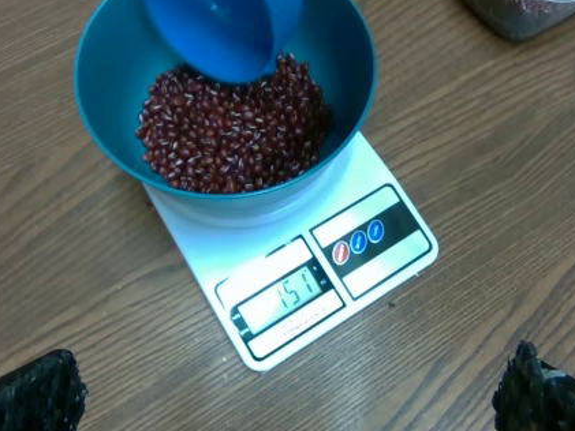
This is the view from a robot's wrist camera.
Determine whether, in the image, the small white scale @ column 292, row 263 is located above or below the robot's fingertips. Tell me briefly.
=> In the image, the small white scale @ column 292, row 263 is above the robot's fingertips.
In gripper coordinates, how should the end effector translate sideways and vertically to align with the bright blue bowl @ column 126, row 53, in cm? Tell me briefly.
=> The gripper should go 10.9 cm left and 4.4 cm up.
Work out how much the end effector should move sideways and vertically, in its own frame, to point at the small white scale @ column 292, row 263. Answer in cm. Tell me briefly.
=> Shift 0.4 cm left and 8.3 cm down.
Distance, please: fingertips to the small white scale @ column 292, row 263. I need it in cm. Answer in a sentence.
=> The gap between the jaw tips and the small white scale @ column 292, row 263 is about 19.8 cm.
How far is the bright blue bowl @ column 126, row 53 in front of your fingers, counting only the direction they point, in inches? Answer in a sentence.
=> The axial distance from the jaws to the bright blue bowl @ column 126, row 53 is 8.9 in.
